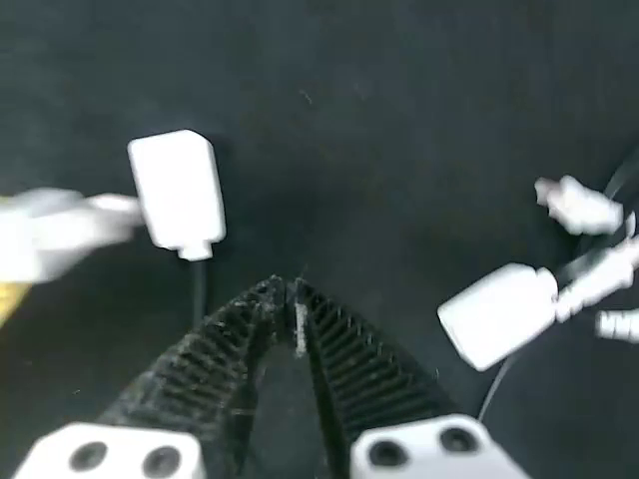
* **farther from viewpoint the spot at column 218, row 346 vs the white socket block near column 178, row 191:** The white socket block near column 178, row 191
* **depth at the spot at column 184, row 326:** 0.22 metres
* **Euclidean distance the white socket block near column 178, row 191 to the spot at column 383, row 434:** 0.15 metres
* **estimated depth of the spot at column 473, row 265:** 0.24 metres
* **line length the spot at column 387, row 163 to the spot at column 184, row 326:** 0.13 metres
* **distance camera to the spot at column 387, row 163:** 0.23 metres
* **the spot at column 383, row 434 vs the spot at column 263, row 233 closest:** The spot at column 383, row 434
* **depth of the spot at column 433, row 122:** 0.23 metres
